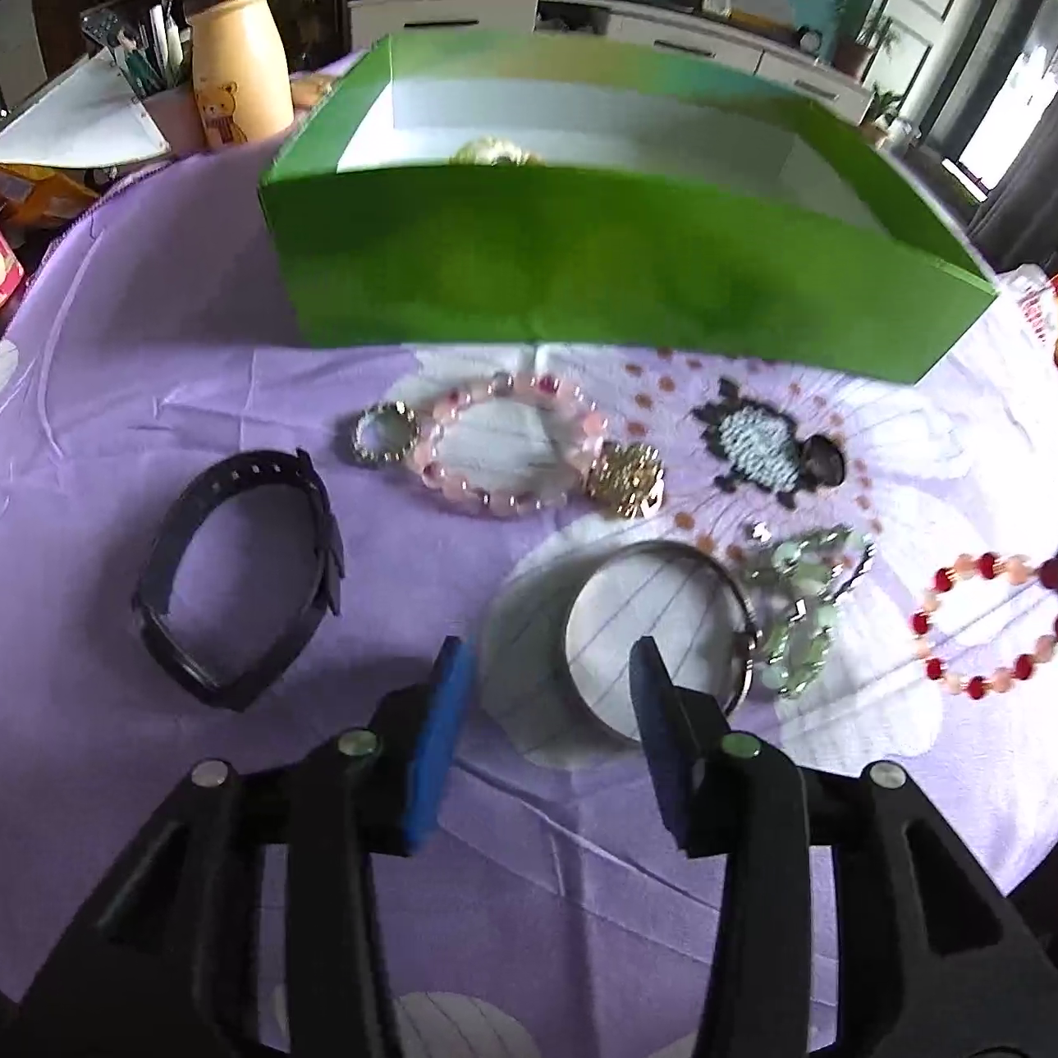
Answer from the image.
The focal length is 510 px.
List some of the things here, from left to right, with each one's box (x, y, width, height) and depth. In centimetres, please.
black wristband: [132, 450, 213, 261], 12.9 cm
green box: [260, 30, 736, 352], 11.0 cm
silver bangle: [351, 401, 69, 66], 15.3 cm
pink bead bracelet: [405, 373, 258, 145], 14.4 cm
silver bangle: [560, 540, 203, 202], 14.1 cm

